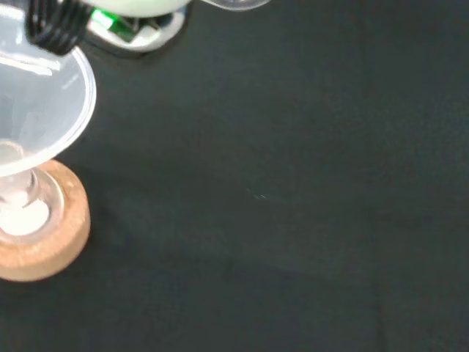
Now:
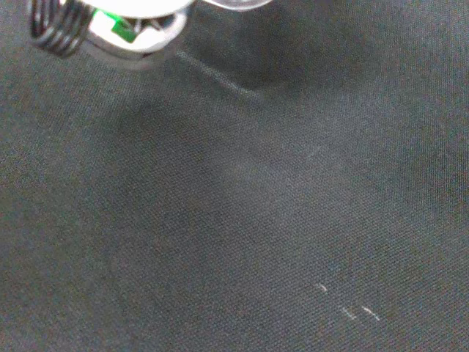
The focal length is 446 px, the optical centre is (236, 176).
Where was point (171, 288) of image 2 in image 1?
[202, 189]
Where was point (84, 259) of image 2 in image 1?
[173, 180]
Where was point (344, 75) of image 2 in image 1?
[259, 119]
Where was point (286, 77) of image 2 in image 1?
[238, 120]
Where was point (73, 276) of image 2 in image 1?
[170, 185]
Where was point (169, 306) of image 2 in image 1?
[202, 194]
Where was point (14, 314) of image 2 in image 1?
[154, 196]
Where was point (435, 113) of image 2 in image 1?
[293, 131]
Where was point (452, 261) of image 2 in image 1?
[297, 180]
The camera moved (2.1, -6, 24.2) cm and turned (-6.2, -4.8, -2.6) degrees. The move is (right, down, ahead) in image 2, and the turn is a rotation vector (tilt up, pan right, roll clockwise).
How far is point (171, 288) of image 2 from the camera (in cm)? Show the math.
Same point in image 1: (202, 189)
Lens distortion: small
With the camera's turn undone = (202, 189) rotated by (6.2, 4.8, 2.6) degrees = (240, 140)
Parallax in y = 140 − 288 = -148 px
Pixels from centre = 140 − 176 = -36 px
Depth = (focal length × move down − pixels from centre × move ahead) / parallax = (446 × (-6) − (-36) × 24.2) / (-148) = (-2676 − (-871.2)) / (-148) = -1804.8 / (-148) = 12.2 cm
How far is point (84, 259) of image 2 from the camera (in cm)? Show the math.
Same point in image 1: (173, 180)
Lens distortion: small
With the camera's turn undone = (173, 180) rotated by (6.2, 4.8, 2.6) degrees = (212, 130)
Parallax in y = 130 − 259 = -129 px
Pixels from centre = 130 − 176 = -46 px
Depth = (focal length × move down − pixels from centre × move ahead) / parallax = (446 × (-6) − (-46) × 24.2) / (-129) = (-2676 − (-1113.2)) / (-129) = -1562.8 / (-129) = 12.1 cm
